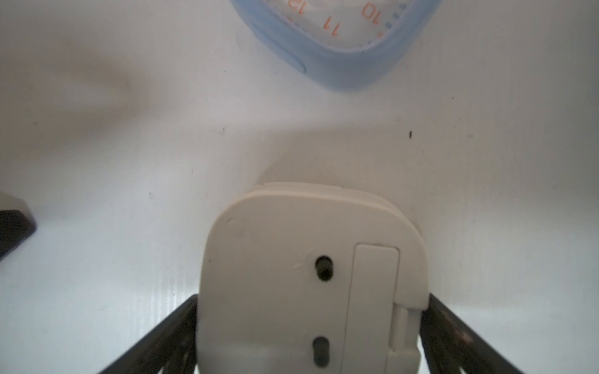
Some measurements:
From this vantage point, how far off is the spot at pixel (x=381, y=126) (mm)? Answer: 115
Determine whether the spot at pixel (x=344, y=284) or the spot at pixel (x=204, y=40) is closer to the camera. Answer: spot at pixel (x=344, y=284)
In this picture, how far from the camera is the spot at pixel (x=193, y=134) (mm)? Answer: 117
Tell me if the spot at pixel (x=327, y=369) is nearer to the camera than 50 mm. Answer: Nope
Is distance camera to the spot at pixel (x=437, y=186) smaller than 50 mm? Answer: Nope
Tell me the distance from the viewpoint to the spot at pixel (x=267, y=260). (Unit: mm) Answer: 85
